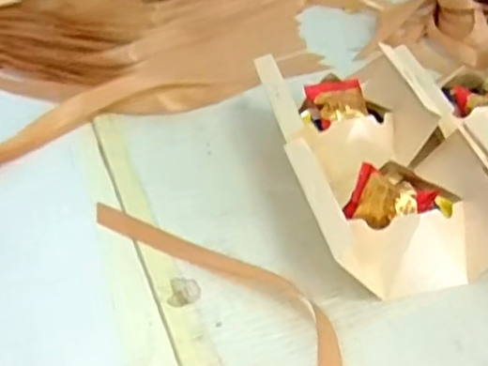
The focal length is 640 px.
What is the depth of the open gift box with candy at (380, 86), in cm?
58.5
